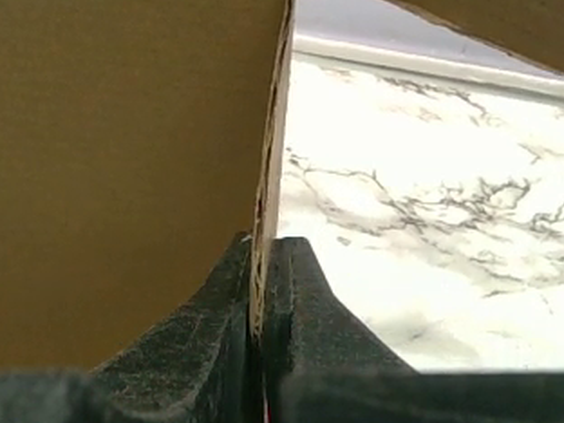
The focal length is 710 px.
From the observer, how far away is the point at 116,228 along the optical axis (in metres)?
0.184

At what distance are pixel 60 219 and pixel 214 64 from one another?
6.3cm

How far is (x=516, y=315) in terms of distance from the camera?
1.234 feet

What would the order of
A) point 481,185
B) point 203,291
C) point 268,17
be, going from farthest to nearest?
1. point 481,185
2. point 268,17
3. point 203,291

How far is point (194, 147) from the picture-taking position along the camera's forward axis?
0.544ft

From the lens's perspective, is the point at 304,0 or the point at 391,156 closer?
the point at 391,156

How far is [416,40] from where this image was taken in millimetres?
493

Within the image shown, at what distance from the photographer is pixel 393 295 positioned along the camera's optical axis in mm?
376

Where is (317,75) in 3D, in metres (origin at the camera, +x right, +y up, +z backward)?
(0.024, 0.091, -0.468)

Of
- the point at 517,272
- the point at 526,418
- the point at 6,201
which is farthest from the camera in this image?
the point at 517,272

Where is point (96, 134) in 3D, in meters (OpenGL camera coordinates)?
(-0.043, 0.018, -0.165)

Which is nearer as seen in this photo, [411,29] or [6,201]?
[6,201]

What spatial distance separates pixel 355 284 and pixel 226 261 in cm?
25.7

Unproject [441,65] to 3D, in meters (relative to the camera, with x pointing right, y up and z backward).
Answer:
(0.111, 0.101, -0.485)

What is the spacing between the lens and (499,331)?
1.212ft

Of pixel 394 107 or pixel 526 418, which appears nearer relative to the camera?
pixel 526 418

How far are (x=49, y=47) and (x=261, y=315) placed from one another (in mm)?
85

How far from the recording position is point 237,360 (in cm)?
8.7

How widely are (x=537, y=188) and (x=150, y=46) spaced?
335 mm

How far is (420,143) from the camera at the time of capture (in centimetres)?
44.1

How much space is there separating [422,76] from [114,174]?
34.4 centimetres

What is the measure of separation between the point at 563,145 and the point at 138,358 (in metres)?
0.421

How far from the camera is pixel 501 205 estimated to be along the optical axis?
1.372ft
